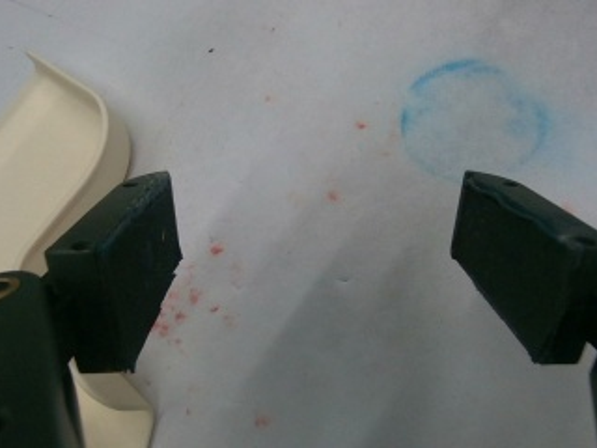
Query: From where the camera stands, is the spot at 513,185 or the spot at 15,131 closer?
Result: the spot at 513,185
Query: How long would a straight line from the spot at 241,226 to the spot at 513,185 be (millimetres)? A rough figure will do.
Result: They're about 88 mm apart.
Query: Based on this photo, what's the distance between the spot at 583,122 and the spot at 403,200 (millimetres)? A rough figure will do.
Result: approx 60 mm
Query: How much distance separates the camera from the spot at 583,122 (millimetres)? A rough figure will do.
Result: Depth: 126 mm.
Query: For this image, determine the depth of the spot at 450,79. Give it in millimetres. A rough figure will do.
Result: About 144 mm from the camera.
